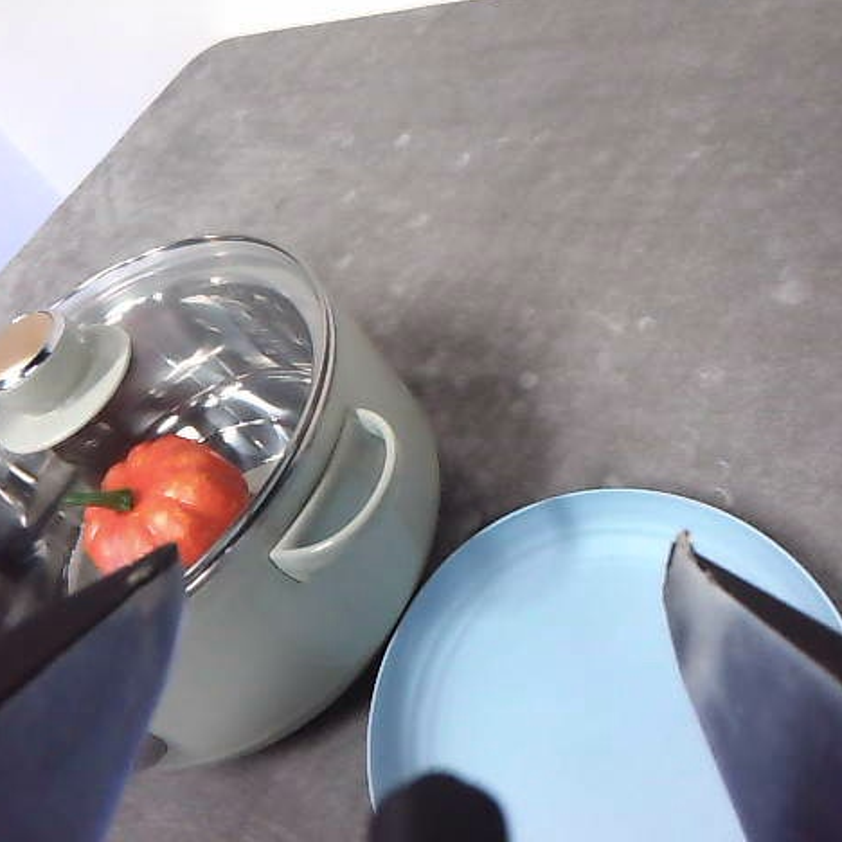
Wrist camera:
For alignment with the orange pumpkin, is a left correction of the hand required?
Yes.

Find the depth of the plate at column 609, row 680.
34.9 centimeters.

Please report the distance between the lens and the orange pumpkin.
38.1 centimeters.

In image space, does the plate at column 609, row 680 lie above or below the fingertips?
Below.

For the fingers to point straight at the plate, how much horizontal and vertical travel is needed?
Right: 7.9 centimeters and down: 16.3 centimeters.

